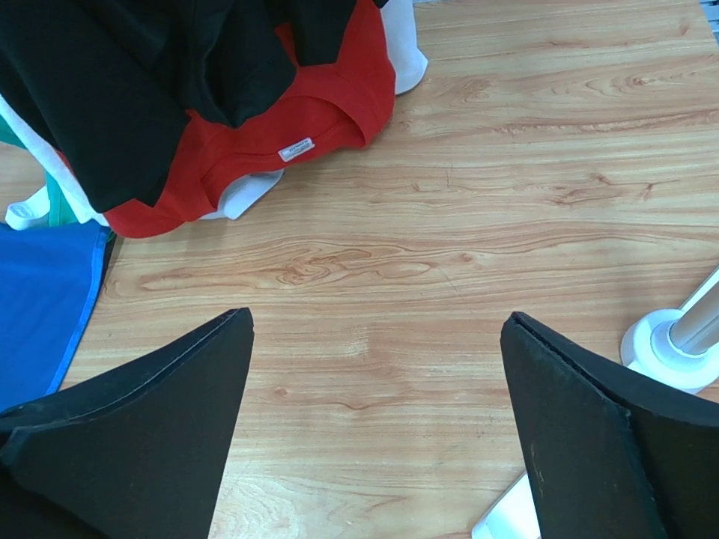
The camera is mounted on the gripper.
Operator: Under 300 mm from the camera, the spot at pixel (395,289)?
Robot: No.
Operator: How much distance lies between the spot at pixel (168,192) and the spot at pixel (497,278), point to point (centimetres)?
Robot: 26.3 cm.
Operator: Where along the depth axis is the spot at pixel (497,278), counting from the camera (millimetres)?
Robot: 387 mm.
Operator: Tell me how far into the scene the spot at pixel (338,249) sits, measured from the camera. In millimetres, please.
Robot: 421 mm.
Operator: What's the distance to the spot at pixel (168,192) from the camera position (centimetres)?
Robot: 36.4 cm.
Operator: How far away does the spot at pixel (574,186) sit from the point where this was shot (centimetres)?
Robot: 41.3 cm.
